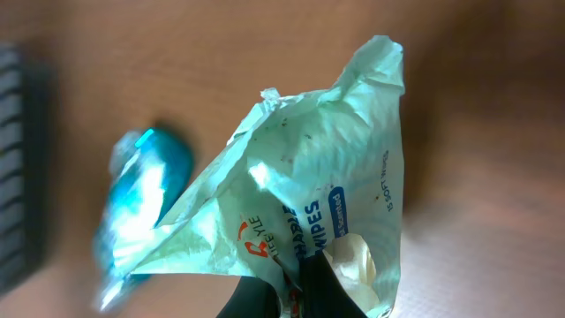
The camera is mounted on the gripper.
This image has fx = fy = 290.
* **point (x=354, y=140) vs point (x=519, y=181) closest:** Point (x=354, y=140).
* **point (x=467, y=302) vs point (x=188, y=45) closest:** Point (x=467, y=302).
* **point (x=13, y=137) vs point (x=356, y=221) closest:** Point (x=356, y=221).
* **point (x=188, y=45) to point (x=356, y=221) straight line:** 9.0 in.
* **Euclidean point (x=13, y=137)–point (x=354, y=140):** 18.5 in.
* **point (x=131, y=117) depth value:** 11.9 in.
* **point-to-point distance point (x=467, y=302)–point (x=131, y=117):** 12.7 in.
